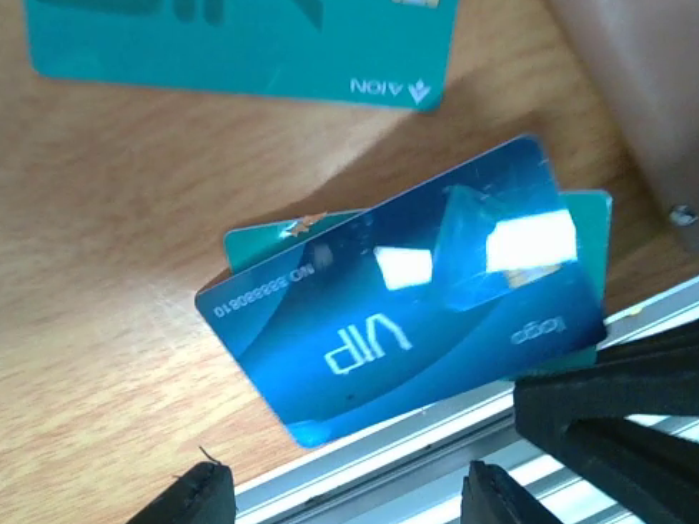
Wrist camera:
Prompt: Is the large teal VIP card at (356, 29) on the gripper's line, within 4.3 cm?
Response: No

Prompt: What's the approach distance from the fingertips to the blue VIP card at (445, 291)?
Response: Approximately 4.5 cm

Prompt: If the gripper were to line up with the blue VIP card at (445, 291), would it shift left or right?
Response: Right

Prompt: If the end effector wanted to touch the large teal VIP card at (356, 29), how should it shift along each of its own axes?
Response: Right: 0.1 cm, up: 7.1 cm, forward: 5.9 cm

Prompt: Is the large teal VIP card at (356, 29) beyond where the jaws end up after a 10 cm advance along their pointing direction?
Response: No

